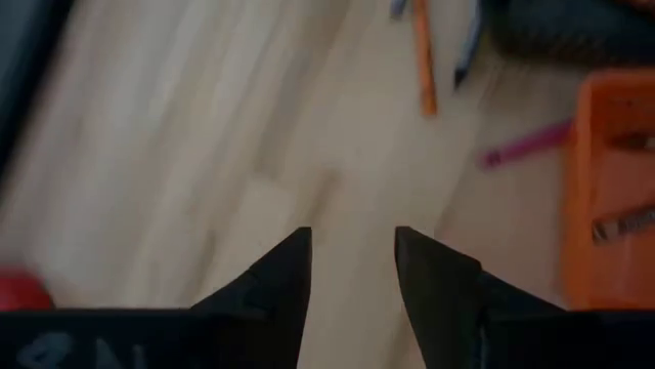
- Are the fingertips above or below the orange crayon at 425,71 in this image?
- below
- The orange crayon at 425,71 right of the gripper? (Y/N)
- Y
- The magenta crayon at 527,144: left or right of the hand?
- right
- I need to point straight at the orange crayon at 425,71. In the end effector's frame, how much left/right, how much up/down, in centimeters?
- right by 5.0 cm, up by 5.3 cm
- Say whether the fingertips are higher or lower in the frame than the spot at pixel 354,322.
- higher
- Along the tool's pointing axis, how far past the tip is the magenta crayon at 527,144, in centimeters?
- roughly 9.3 cm
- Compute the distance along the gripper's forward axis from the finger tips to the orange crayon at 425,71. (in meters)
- roughly 0.128 m
